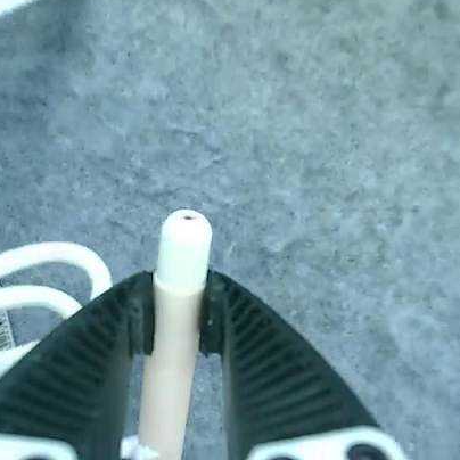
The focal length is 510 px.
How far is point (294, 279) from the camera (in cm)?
17.7
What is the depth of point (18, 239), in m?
0.19
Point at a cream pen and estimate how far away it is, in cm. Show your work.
Position in the image: (180, 254)
Edge pixels: (154, 332), (198, 337)
Size in the image = sqrt((198 - 154)^2 + (337 - 332)^2) = 44 px
Actual size ≈ 1.1 cm
Distance from the camera = focal length * actual size / size in the image = 510 * 1.1 / 44 = 12.8 cm
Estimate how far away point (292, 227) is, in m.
0.18
